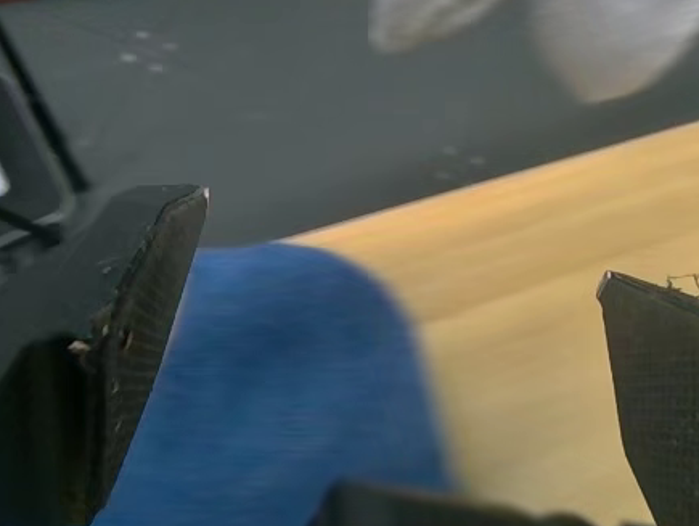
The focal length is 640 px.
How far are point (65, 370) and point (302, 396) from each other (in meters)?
0.108

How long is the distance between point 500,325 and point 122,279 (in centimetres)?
14.5

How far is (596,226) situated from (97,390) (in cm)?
17.9

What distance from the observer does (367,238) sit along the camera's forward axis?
20.8 centimetres

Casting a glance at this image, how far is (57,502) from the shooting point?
69mm

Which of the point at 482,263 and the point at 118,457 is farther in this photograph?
the point at 482,263

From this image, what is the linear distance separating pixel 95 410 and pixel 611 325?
0.255 feet

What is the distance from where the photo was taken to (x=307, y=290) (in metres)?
0.180

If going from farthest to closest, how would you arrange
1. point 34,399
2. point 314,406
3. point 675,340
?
point 314,406, point 675,340, point 34,399

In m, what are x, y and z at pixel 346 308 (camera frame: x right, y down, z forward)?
(-0.001, 0.012, 0.179)

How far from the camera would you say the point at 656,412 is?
87mm

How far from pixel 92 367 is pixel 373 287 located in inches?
4.83

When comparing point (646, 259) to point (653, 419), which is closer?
point (653, 419)

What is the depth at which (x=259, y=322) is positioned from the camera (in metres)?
0.174

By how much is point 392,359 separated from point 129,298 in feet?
0.365

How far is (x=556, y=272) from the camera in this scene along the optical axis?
20.1 cm

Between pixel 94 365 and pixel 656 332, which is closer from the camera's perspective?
pixel 94 365

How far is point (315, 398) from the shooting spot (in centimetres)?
16.7

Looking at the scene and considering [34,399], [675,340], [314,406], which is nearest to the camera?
[34,399]

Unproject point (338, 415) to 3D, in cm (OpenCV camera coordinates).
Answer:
(-0.3, 3.9, 16.6)

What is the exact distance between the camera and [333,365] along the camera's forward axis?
0.562 ft

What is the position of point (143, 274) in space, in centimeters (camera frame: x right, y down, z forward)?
(-2.3, 0.1, 7.3)

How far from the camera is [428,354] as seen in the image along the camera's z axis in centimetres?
18.9
